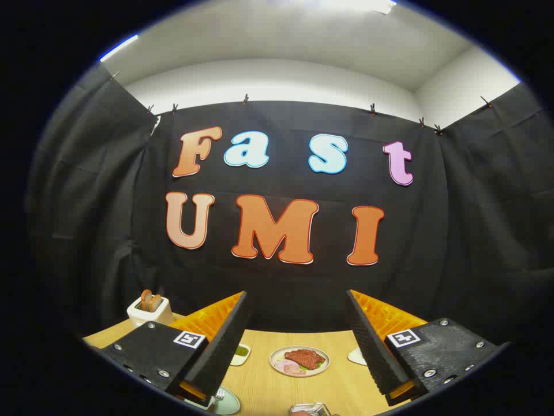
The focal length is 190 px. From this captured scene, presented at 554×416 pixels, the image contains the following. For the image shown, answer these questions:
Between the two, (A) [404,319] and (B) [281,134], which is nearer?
(A) [404,319]

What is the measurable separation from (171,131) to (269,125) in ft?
2.062

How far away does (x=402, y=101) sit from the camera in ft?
4.371

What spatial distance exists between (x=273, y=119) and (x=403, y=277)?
45.89 inches

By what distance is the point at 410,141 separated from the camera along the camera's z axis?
34.50 inches

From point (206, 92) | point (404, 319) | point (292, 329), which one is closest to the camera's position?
point (404, 319)

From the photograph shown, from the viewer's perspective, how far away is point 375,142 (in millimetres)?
868

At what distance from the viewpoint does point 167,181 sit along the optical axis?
0.894m

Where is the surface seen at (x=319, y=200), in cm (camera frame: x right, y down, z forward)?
(18.5, -3.7, 81.7)

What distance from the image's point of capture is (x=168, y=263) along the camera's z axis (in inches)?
32.70

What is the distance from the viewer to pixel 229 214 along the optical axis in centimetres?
83.5

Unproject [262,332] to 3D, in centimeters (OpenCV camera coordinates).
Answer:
(-8.4, 61.7, 65.4)

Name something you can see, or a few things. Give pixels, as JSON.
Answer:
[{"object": "white dish", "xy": [355, 356]}, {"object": "pale green plate", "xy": [228, 402]}, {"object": "wooden table", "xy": [259, 385]}]

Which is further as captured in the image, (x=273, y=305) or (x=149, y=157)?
(x=149, y=157)

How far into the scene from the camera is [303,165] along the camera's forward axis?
854 millimetres

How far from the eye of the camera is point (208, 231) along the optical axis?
2.729 feet

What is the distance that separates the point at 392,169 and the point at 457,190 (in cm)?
49.8

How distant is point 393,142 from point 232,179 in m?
0.921
